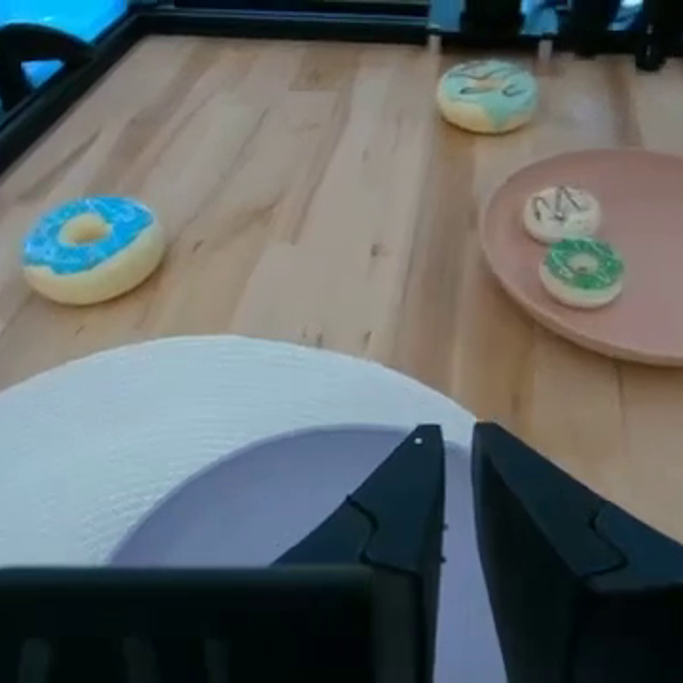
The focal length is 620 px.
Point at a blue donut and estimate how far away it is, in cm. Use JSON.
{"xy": [69, 258], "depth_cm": 35.3}
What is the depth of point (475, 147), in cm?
48.5
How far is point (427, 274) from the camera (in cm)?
38.4
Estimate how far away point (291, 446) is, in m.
0.282
